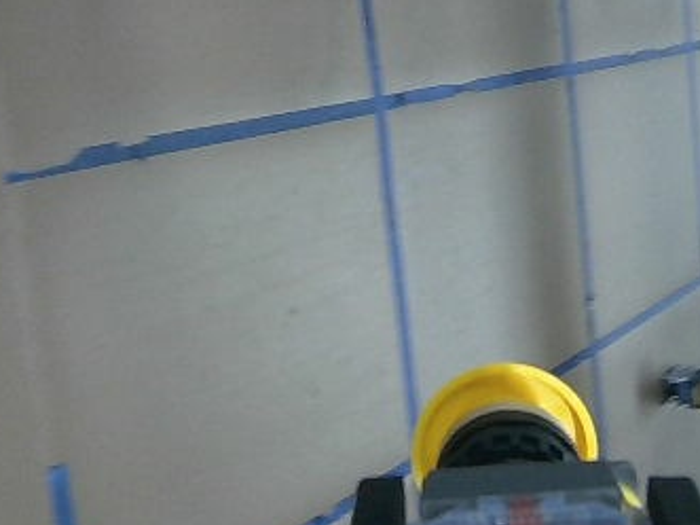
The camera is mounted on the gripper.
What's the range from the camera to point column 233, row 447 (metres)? About 0.557 metres
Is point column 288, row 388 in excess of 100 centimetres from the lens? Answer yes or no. No
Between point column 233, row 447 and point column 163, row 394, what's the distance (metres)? About 0.058 metres
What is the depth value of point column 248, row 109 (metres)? About 0.553 metres
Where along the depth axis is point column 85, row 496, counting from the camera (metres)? About 0.492 metres
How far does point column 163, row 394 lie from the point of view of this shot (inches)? About 20.5 inches
